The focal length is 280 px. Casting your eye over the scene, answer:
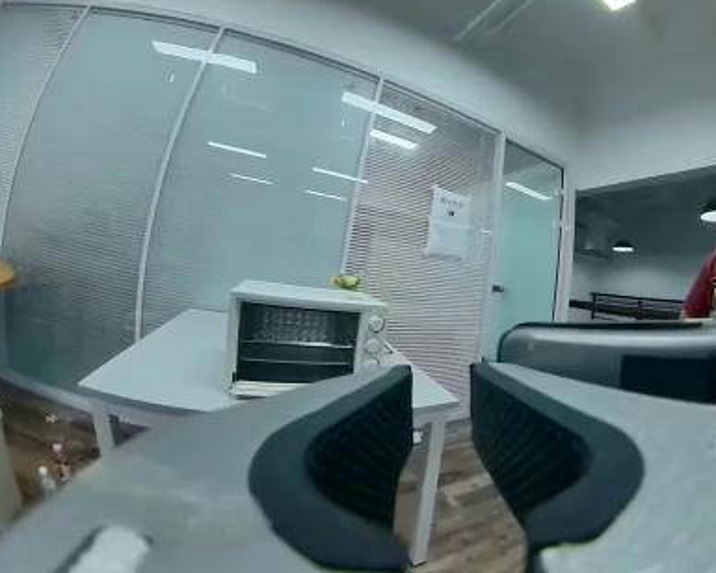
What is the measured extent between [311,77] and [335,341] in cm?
155.7

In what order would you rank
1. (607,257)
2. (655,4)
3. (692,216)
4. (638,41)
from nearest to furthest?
(655,4) < (638,41) < (692,216) < (607,257)

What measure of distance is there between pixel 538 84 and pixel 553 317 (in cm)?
229.8

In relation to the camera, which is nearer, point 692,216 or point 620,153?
point 620,153

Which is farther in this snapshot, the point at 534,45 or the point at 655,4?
the point at 534,45

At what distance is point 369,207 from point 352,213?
112 millimetres

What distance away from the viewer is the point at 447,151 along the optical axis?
5.719ft

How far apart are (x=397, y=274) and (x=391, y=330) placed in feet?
1.175

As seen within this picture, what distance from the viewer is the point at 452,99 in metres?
1.696

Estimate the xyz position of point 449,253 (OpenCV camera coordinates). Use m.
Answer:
(0.618, -0.212, 1.847)

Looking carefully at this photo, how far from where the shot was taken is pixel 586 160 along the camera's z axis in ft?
6.254

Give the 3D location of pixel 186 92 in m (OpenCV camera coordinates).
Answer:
(-1.069, -1.038, 1.347)

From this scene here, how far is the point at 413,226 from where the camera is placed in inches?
69.38

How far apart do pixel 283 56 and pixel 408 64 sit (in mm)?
877

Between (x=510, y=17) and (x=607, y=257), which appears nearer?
(x=510, y=17)

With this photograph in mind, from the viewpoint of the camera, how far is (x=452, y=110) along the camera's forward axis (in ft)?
5.569

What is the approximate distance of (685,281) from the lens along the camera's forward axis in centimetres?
256.9

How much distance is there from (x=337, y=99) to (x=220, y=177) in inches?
33.24

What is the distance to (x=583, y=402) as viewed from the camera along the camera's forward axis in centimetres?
6.1

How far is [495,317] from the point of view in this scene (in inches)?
80.57

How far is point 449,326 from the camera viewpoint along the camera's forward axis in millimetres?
1916

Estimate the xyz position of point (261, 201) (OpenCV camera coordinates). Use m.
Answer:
(-0.554, -0.450, 1.546)

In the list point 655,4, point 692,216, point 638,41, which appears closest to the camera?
point 655,4
